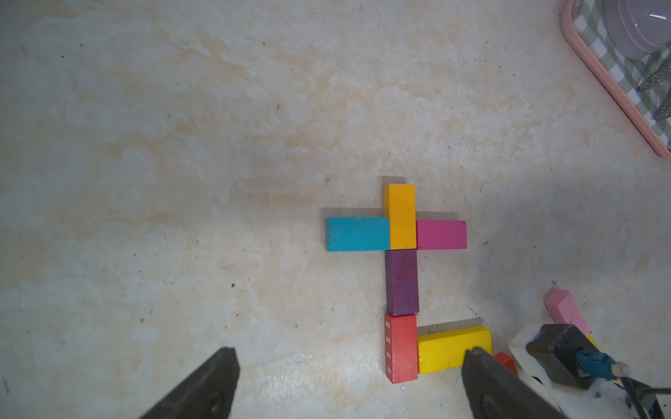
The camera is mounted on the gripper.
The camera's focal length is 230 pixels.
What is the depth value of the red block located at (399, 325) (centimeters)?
22.1 centimeters
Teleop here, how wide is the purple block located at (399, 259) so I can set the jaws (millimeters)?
31 millimeters
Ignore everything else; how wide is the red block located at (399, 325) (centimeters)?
3.0 centimeters
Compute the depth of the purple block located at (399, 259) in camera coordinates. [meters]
0.226 meters
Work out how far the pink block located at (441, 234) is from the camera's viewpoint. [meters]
0.239 meters
